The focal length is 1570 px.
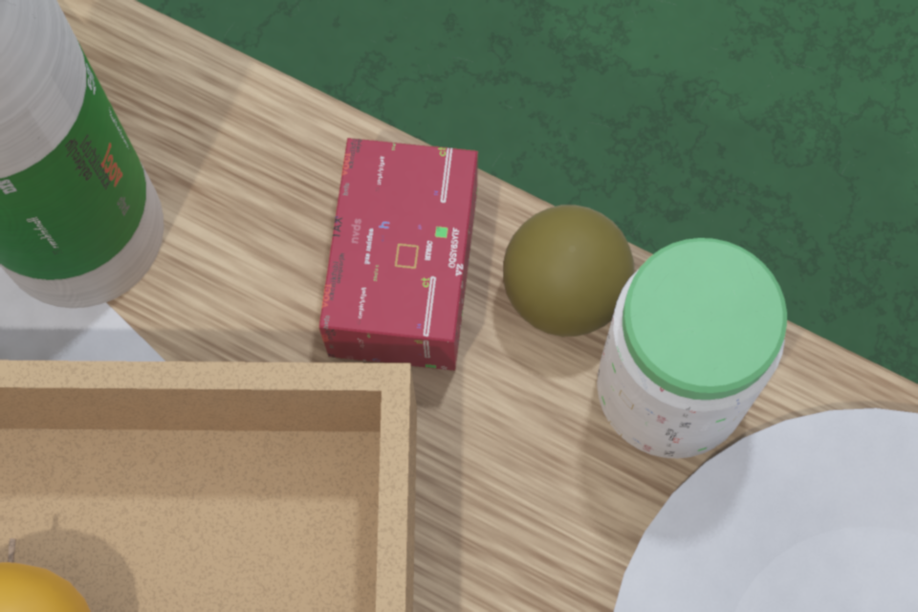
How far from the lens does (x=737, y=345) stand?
1.905ft

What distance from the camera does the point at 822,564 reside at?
0.66 metres

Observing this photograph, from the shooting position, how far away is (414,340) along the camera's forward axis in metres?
0.65

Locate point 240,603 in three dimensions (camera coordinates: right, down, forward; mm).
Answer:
(-92, 125, 660)

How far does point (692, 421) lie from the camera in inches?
23.99

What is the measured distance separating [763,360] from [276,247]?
0.24m

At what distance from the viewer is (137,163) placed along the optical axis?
2.172 ft

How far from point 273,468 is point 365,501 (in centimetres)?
4.3

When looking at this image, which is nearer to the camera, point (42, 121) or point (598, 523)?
point (42, 121)

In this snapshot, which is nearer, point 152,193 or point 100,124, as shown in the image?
point 100,124

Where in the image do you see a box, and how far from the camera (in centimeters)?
[400,253], 66.0 centimeters

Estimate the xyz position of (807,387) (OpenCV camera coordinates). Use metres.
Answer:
(0.153, 0.036, 0.689)

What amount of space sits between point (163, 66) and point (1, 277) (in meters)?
0.12

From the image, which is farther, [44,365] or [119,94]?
[119,94]

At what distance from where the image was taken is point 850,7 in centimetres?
160.6

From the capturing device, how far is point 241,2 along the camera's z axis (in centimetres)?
161.5

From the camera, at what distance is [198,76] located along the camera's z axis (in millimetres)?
738

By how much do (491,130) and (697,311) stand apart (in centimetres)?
100.1
